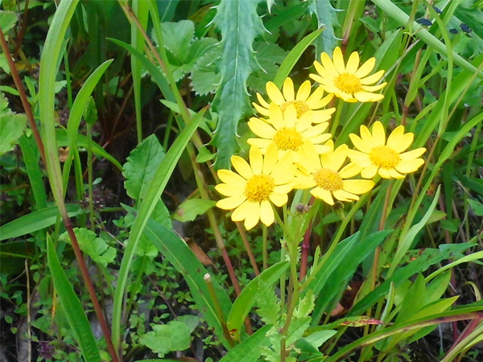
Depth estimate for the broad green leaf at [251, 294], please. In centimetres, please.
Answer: 31.7cm
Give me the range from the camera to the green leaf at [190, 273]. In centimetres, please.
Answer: 34.0cm
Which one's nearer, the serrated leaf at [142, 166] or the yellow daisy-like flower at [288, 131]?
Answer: The yellow daisy-like flower
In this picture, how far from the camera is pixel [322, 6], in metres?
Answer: 0.358m
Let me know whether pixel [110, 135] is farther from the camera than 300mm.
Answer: Yes
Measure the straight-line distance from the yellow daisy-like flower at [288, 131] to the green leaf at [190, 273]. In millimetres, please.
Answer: 87mm
